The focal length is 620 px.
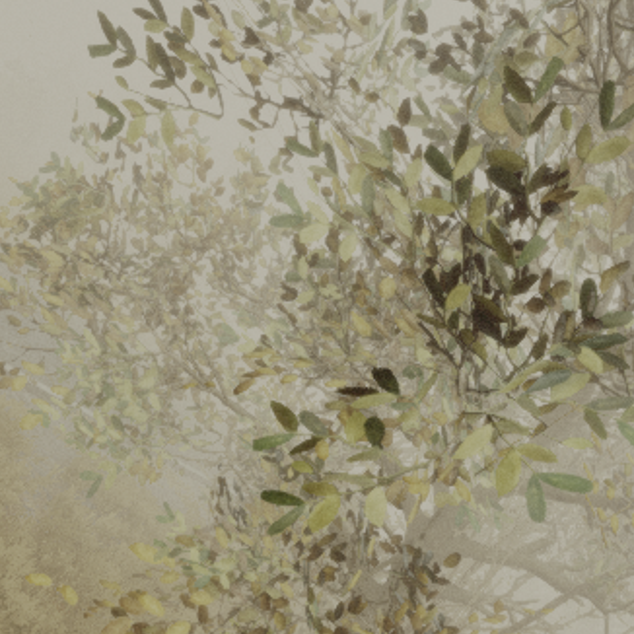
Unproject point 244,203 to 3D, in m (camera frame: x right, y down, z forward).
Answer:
(-0.73, -1.21, 7.30)

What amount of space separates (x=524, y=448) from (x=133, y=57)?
303 cm

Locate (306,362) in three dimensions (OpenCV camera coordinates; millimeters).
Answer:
(-27, 224, 2903)

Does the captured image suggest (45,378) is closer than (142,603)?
No

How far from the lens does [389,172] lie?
3162mm

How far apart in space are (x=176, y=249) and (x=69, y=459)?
16.9 ft

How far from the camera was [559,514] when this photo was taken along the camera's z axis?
389 inches

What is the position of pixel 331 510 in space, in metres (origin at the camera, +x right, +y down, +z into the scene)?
(0.07, 0.80, 2.49)

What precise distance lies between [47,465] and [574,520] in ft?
28.2

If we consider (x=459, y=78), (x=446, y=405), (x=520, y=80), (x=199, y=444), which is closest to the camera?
(x=520, y=80)

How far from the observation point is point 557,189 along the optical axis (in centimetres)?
232

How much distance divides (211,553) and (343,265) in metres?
2.27

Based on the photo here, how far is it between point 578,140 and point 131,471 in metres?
4.80

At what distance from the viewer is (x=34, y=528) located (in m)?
8.14

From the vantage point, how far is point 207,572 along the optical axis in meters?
3.98

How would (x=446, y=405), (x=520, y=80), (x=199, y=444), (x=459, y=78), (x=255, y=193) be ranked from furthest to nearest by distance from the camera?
1. (x=199, y=444)
2. (x=255, y=193)
3. (x=459, y=78)
4. (x=446, y=405)
5. (x=520, y=80)

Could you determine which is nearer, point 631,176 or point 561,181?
point 561,181

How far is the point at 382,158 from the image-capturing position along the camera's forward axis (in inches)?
124

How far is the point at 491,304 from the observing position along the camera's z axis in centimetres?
250

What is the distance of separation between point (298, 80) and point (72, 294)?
4.77m

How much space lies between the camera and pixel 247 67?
2820mm

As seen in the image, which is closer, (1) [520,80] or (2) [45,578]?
(1) [520,80]

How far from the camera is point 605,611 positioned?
22.7ft
